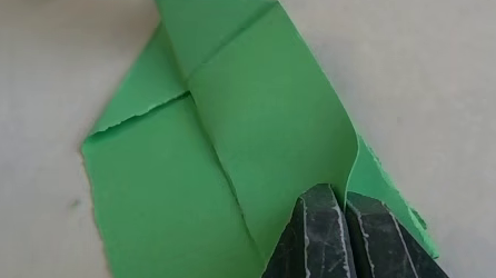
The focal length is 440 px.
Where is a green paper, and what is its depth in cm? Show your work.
Pixel: (225, 121)
Opposite edges: (95, 218), (331, 88)
Span in pixels = sqrt((331 - 95)^2 + (218 - 88)^2) = 269 px
Actual span: about 7.0 cm
Depth = focal length * actual span / span in pixels = 440 * 7.0 / 269 = 11.4 cm
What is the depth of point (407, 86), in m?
0.111
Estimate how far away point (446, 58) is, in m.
0.113
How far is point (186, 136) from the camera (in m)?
0.121
